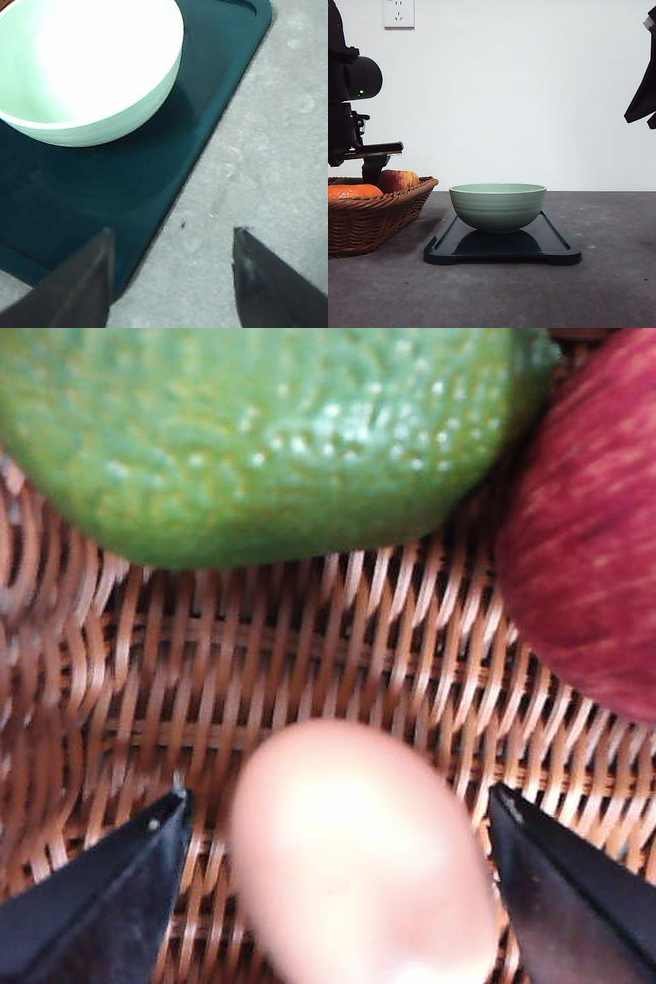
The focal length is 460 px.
pixel [147, 220] range from camera = 27.8cm
pixel [4, 258] depth estimate = 27.9cm
spatial distance pixel [237, 99] to pixel [4, 258] = 18.2cm
which nearer pixel [143, 226] or pixel [237, 99] = pixel [143, 226]
